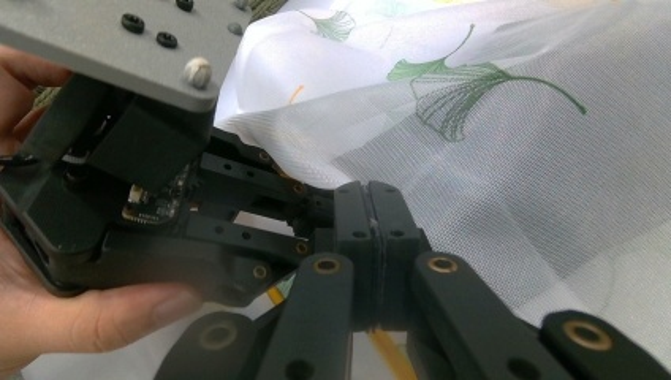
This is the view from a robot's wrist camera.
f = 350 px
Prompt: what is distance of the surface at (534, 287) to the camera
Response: 7.0 inches.

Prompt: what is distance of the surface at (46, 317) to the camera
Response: 3.5 inches.

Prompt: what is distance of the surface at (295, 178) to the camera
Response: 7.0 inches.

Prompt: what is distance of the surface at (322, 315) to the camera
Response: 2.8 inches.

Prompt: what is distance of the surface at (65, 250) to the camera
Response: 3.1 inches.

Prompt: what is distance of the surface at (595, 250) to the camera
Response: 6.9 inches.

